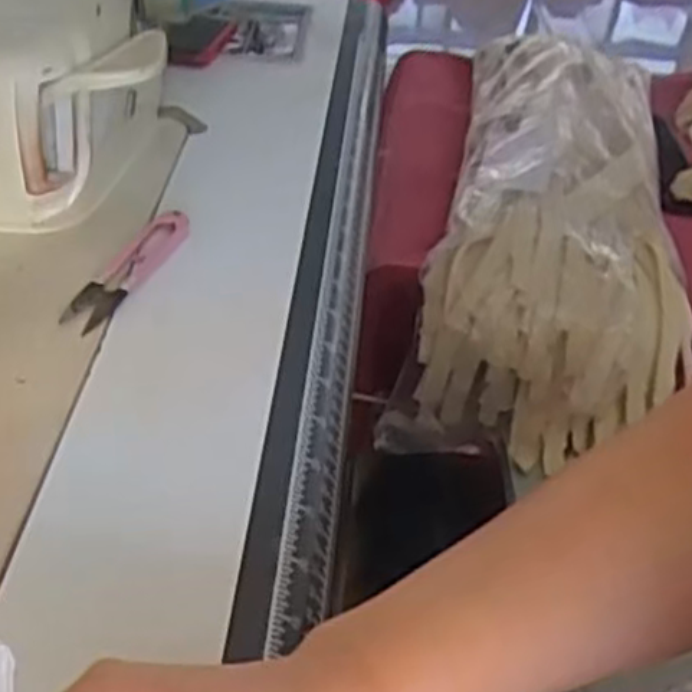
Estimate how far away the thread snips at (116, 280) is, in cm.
49.9
